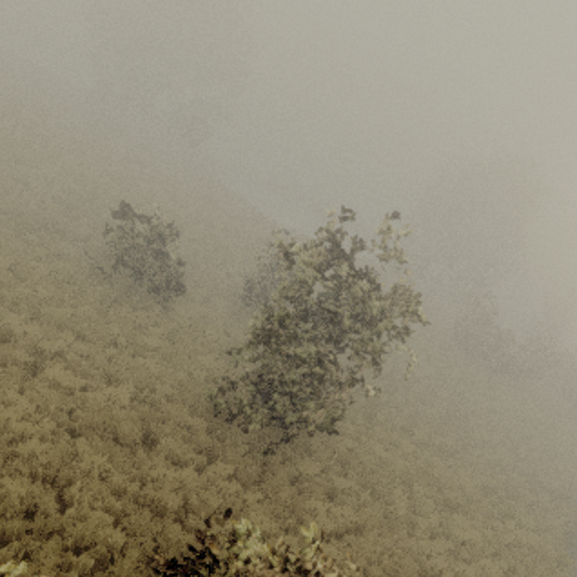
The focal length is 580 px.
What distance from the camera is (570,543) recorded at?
18.3 metres

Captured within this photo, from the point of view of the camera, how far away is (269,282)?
84.0 ft

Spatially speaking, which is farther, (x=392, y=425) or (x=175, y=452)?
(x=392, y=425)

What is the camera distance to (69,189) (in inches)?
1196

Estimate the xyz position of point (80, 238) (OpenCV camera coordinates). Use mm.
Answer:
(-7991, -1682, 24452)

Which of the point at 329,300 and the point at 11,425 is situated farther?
the point at 329,300

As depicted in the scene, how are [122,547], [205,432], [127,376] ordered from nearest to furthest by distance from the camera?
[122,547] < [205,432] < [127,376]

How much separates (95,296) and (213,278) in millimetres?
8640

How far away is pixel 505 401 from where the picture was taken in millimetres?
32972

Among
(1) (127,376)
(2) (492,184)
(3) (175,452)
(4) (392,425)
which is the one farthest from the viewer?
(2) (492,184)

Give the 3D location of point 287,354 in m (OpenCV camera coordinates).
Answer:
(0.02, 1.76, 14.72)

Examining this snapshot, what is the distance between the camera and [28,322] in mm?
16213

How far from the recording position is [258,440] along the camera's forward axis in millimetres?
15974

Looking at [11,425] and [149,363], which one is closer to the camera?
[11,425]

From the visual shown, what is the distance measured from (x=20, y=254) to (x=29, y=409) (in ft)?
30.1

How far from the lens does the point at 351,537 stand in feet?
43.1

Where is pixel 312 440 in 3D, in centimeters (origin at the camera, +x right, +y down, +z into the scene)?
(75, 450, 1656)

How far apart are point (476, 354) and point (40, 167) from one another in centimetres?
3003

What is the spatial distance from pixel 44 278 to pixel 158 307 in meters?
3.66
